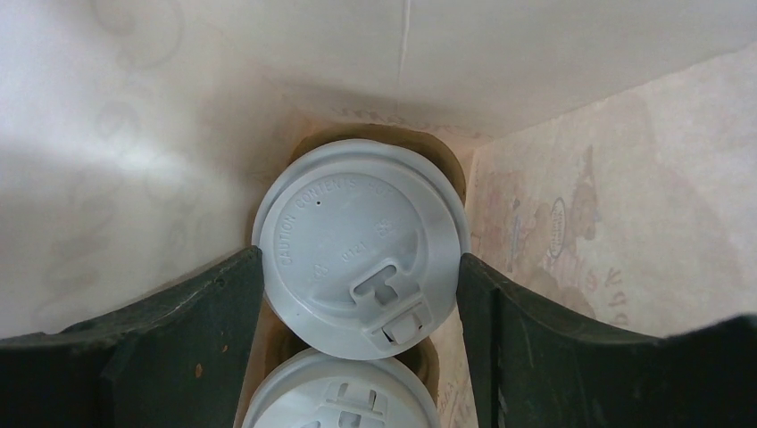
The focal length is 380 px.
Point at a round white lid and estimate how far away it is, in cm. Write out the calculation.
Location: (361, 236)
Opposite edges: (329, 353), (387, 144)
Span in pixels = sqrt((387 - 329)**2 + (353 - 144)**2) = 217 px
Real span ~ 8.3 cm
Distance from the camera = focal length * real span / span in pixels = 380 * 8.3 / 217 = 14.5 cm
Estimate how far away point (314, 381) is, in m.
0.146
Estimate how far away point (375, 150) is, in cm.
13.8
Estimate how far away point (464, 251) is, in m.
0.141
